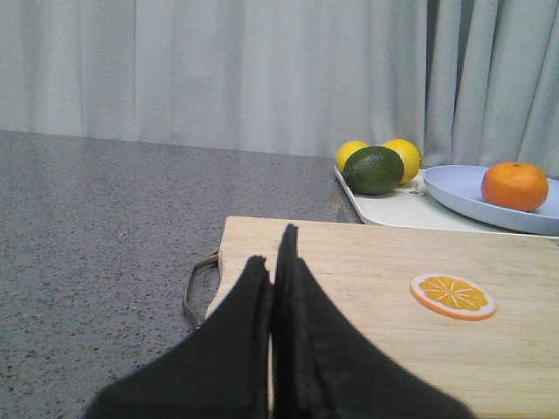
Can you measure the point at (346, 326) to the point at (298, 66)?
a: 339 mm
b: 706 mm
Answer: b
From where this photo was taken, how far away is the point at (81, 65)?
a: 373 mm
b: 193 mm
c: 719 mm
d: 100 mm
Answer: c
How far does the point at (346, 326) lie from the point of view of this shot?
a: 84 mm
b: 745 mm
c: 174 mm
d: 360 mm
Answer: a
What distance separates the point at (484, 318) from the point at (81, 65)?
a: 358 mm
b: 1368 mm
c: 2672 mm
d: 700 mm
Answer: d
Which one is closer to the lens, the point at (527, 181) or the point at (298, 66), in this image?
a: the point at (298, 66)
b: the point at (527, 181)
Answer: b
